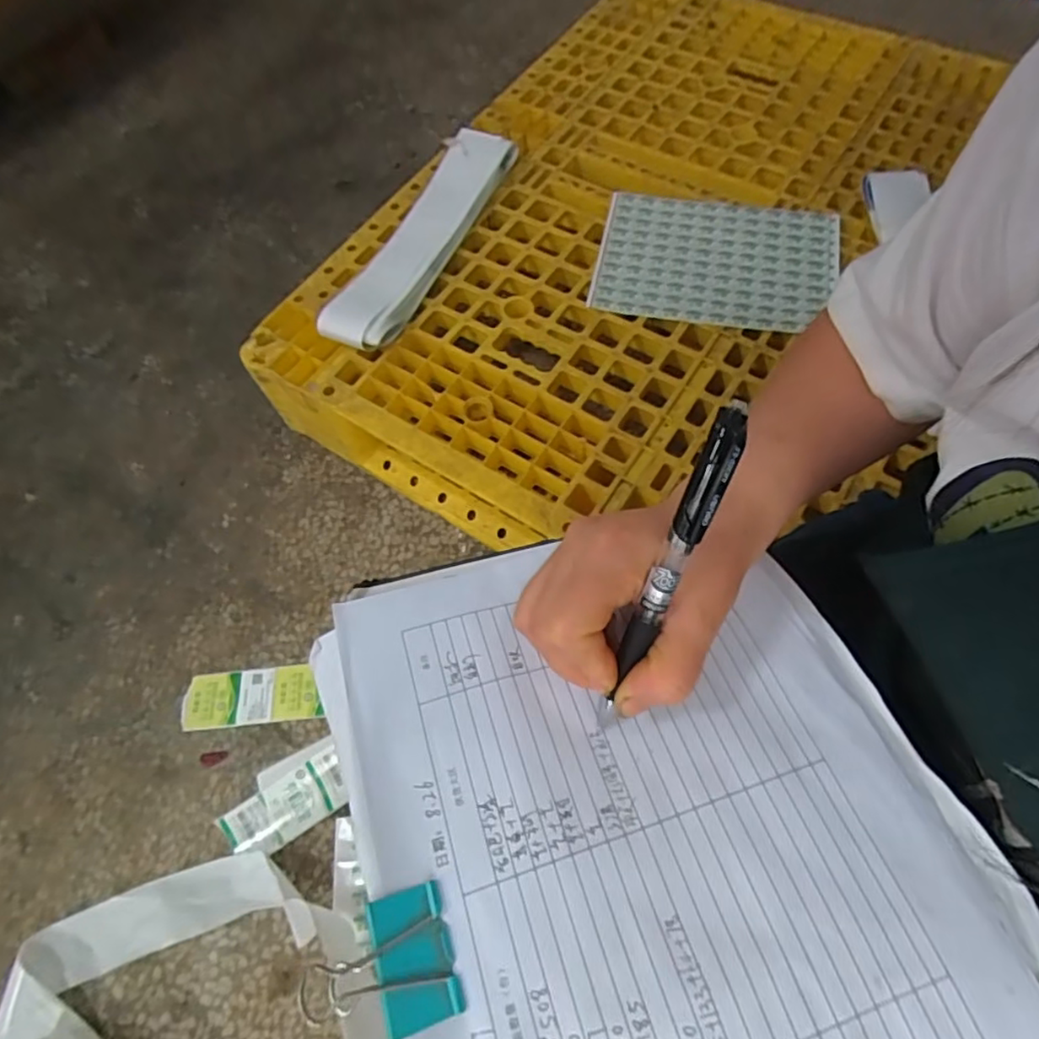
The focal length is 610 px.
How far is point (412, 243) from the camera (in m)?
0.75
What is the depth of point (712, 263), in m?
0.76
